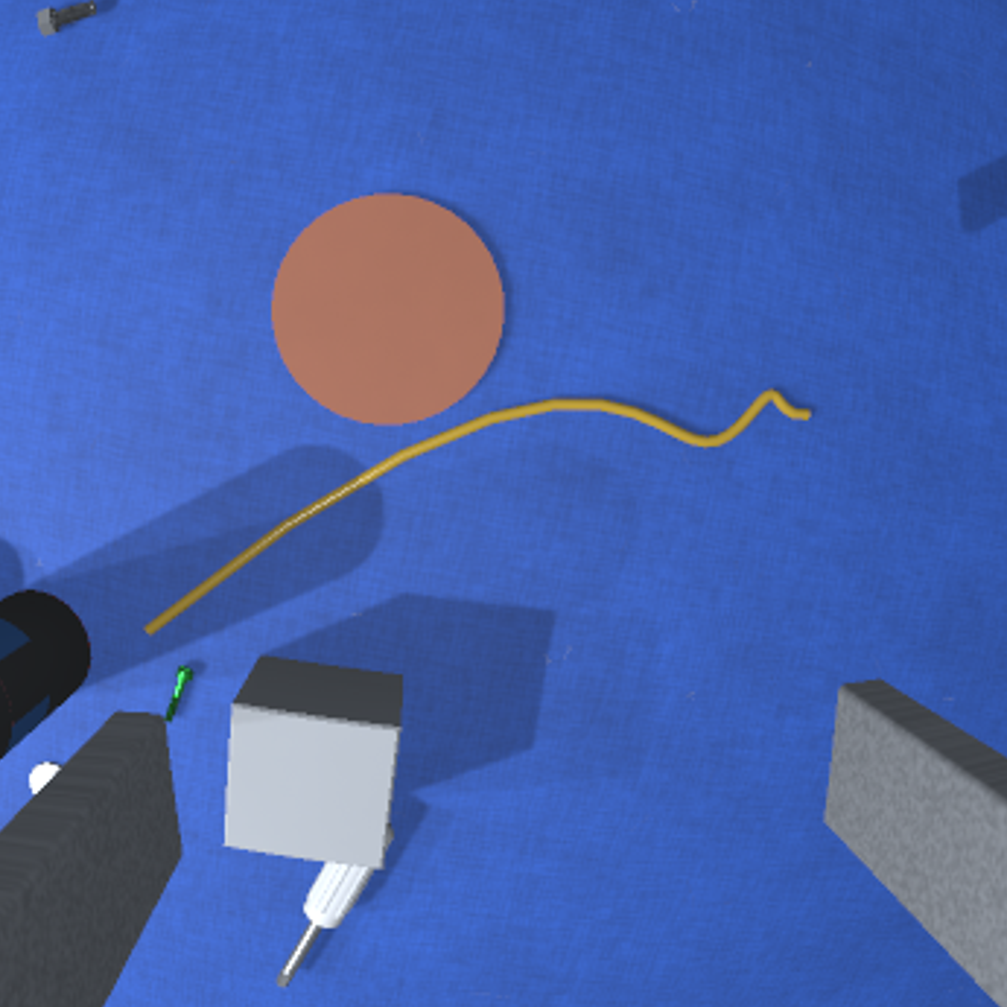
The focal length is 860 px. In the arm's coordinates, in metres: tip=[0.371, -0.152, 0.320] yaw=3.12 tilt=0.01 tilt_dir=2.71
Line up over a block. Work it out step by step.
Block: at (313, 760)
Going straight down, the gripper lands at: (447, 517)
Error right in the image ≈ -0.053 m
Error up in the image ≈ -0.081 m
Image right, in the arm's axes = (cos(yaw), sin(yaw)) = (cos(3.12), sin(3.12)) = (-1.000, 0.022)
Image up, in the arm's axes = (-sin(yaw), cos(yaw)) = (-0.022, -1.000)
Move = error right * image right + error up * image up = -0.053 * (-1.000, 0.022) + (-0.081) * (-0.022, -1.000) = (0.055, 0.080) m
Target = tip + move = (0.371, -0.152) + (0.055, 0.080) = (0.426, -0.072) m
Length of the move = sqrt(0.055^2 + 0.080^2) = 0.097 m
Lined up before moving (within 0.02 m)? 0.097 >= 0.02, so no
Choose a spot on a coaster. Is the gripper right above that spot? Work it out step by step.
Coaster: at (386, 310)
Going straight down, the gripper lands at: (447, 517)
Error right in the image ≈ -0.023 m
Error up in the image ≈ 0.087 m
Image right, in the arm's axes = (cos(yaw), sin(yaw)) = (cos(3.12), sin(3.12)) = (-1.000, 0.022)
Image up, in the arm's axes = (-sin(yaw), cos(yaw)) = (-0.022, -1.000)
Move = error right * image right + error up * image up = -0.023 * (-1.000, 0.022) + 0.087 * (-0.022, -1.000) = (0.021, -0.088) m
Target = tip + move = (0.371, -0.152) + (0.021, -0.088) = (0.392, -0.240) m
Length of the move = sqrt(0.021^2 + (-0.088)^2) = 0.090 m
Lined up (within 0.02 m)? 0.090 >= 0.02, so no
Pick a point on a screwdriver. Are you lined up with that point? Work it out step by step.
Screwdriver: at (328, 906)
Going straight down, the gripper lands at: (447, 517)
Error right in the image ≈ -0.058 m
Error up in the image ≈ -0.177 m
Image right, in the arm's axes = (cos(yaw), sin(yaw)) = (cos(3.12), sin(3.12)) = (-1.000, 0.022)
Image up, in the arm's axes = (-sin(yaw), cos(yaw)) = (-0.022, -1.000)
Move = error right * image right + error up * image up = -0.058 * (-1.000, 0.022) + (-0.177) * (-0.022, -1.000) = (0.062, 0.176) m
Target = tip + move = (0.371, -0.152) + (0.062, 0.176) = (0.433, 0.024) m
Length of the move = sqrt(0.062^2 + 0.176^2) = 0.187 m
Lined up (within 0.02 m)? 0.187 >= 0.02, so no
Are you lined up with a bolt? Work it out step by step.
Bolt: at (179, 690)
Going straight down, the gripper lands at: (447, 517)
Error right in the image ≈ -0.119 m
Error up in the image ≈ -0.075 m
Image right, in the arm's axes = (cos(yaw), sin(yaw)) = (cos(3.12), sin(3.12)) = (-1.000, 0.022)
Image up, in the arm's axes = (-sin(yaw), cos(yaw)) = (-0.022, -1.000)
Move = error right * image right + error up * image up = -0.119 * (-1.000, 0.022) + (-0.075) * (-0.022, -1.000) = (0.121, 0.072) m
Target = tip + move = (0.371, -0.152) + (0.121, 0.072) = (0.492, -0.080) m
Length of the move = sqrt(0.121^2 + 0.072^2) = 0.141 m
Lined up (within 0.02 m)? 0.141 >= 0.02, so no
